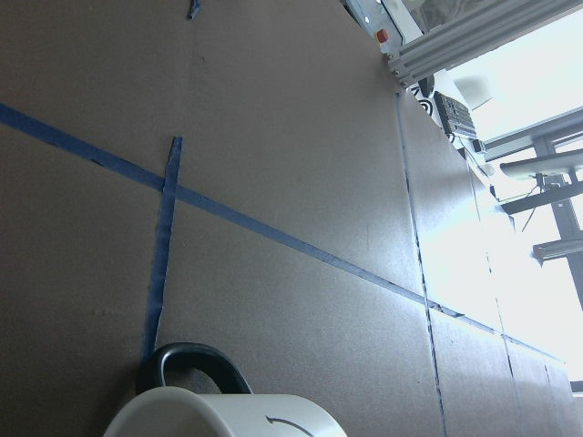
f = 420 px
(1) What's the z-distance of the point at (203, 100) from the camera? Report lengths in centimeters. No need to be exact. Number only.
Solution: 31
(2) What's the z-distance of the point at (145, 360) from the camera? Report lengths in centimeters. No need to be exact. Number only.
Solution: 22
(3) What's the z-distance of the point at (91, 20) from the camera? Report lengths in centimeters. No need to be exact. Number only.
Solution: 26
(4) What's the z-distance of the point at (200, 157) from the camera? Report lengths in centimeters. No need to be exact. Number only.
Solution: 30
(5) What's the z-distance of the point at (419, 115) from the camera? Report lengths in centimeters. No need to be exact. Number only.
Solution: 70
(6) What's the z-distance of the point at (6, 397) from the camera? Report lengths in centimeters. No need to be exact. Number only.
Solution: 17
